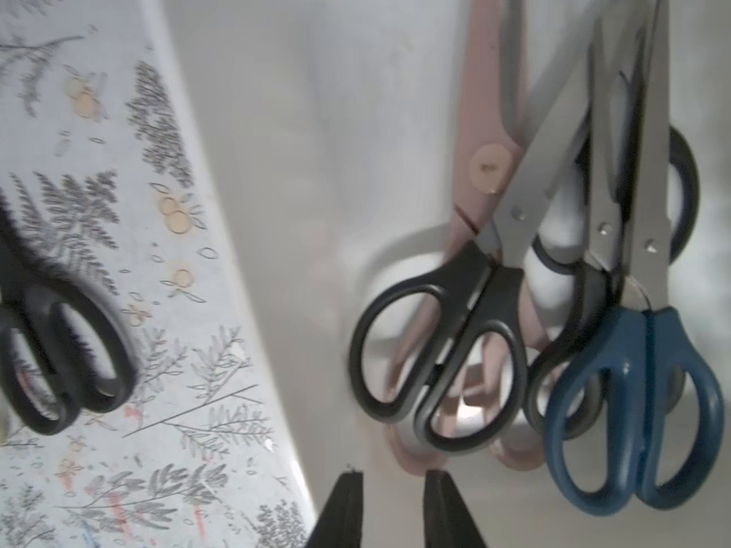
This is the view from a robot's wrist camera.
Operator: distance left right from fingers to the dark blue handle near (614, 352)?
(A) 7.5 cm to the left (B) 7.5 cm to the right
Robot: B
Operator: Estimate the distance between the camera and the dark blue handle near (614, 352).
(A) 3.1 cm (B) 6.3 cm (C) 13.0 cm (D) 1.5 cm
Robot: C
Operator: From the gripper's perspective, how far above or below its aim is the dark blue handle near (614, 352) (centimeters)?
Robot: 0.8 cm up.
